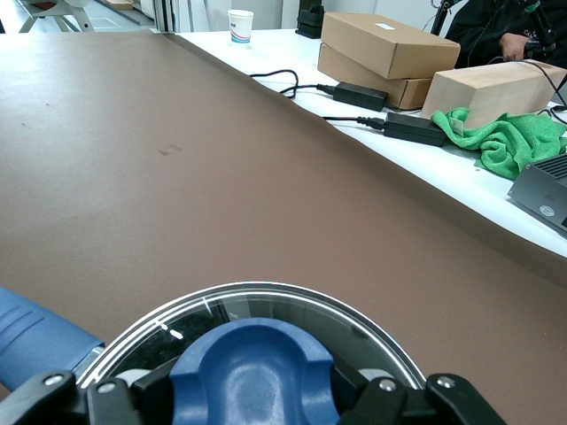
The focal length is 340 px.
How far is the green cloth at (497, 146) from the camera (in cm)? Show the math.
Physical size ≈ 9.2 cm
Edges: (496, 172), (500, 117)
Apparent size = √((500 − 496)² + (172 − 117)²) = 55 px
Depth = focal length × physical size ÷ apparent size = 340 × 9.2 ÷ 55 = 56.9 cm
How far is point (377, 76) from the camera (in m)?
0.72
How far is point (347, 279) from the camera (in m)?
0.34
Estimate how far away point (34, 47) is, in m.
0.77
